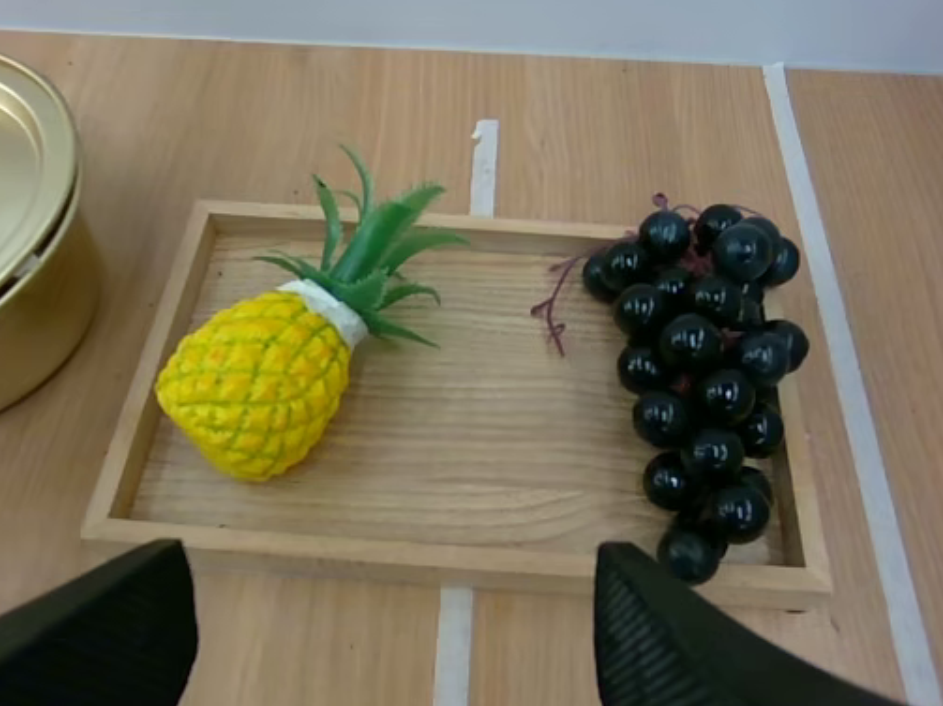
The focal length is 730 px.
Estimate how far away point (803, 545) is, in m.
0.254
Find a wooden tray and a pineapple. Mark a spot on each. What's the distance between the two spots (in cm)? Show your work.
Wooden tray: at (477, 461), depth ≈ 28.6 cm
Pineapple: at (252, 386), depth ≈ 23.9 cm
Difference in the image plane ≈ 8.0 cm
Depth difference = 28.6 − 23.9 = 4.7 cm
Straight-line distance = √(difference in the image plane² + depth difference²) = √(8.0² + 4.7²) = 9.3 cm
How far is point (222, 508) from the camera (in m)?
0.275
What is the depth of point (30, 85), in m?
0.292
